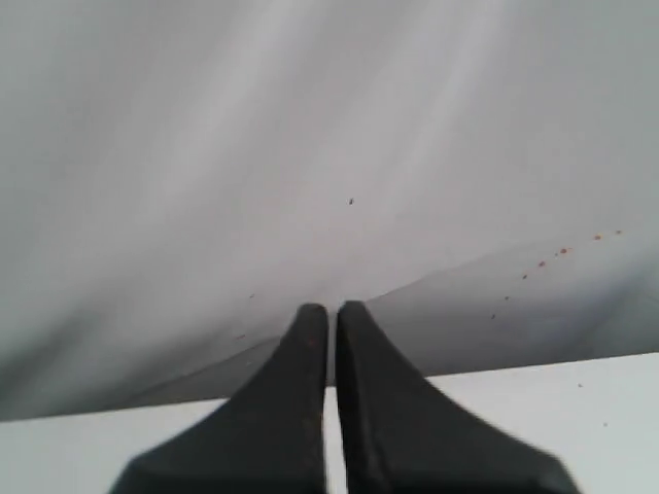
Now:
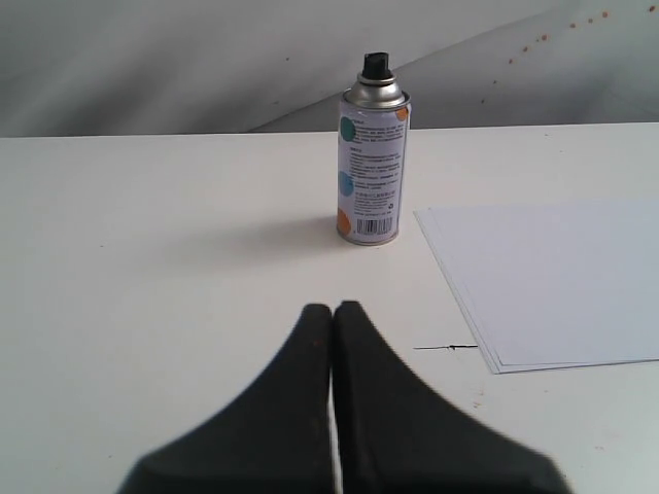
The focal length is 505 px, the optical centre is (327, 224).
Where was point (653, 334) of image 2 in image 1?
out of view
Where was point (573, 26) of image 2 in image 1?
[597, 238]
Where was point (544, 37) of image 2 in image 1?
[563, 251]
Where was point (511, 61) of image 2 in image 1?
[524, 276]
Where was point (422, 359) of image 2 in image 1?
out of view
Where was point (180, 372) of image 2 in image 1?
out of view
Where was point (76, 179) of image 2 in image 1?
out of view
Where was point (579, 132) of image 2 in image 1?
[617, 381]
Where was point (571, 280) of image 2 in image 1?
out of view
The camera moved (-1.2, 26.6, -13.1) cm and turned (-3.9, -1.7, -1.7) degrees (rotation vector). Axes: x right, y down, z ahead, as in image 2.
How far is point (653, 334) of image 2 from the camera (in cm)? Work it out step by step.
Same point in image 1: out of view, so can't triangulate
Depth by eye: about 37.5 cm
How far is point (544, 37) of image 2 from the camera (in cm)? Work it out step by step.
Same point in image 1: (563, 251)
Lens distortion: small
Without the rotation = (563, 251) rotated by (3.9, 1.7, 1.7) degrees = (581, 224)
Parallax in y = 224 - 37 = 187 px
Pixels from centre = 224 - 224 = 0 px
Depth = (focal length * move down - pixels from centre * move ahead) / parallax = (505 * 26.6 - 0 * (-13.1)) / 187 = (13433 - 0) / 187 = 13433 / 187 = 71.8 cm
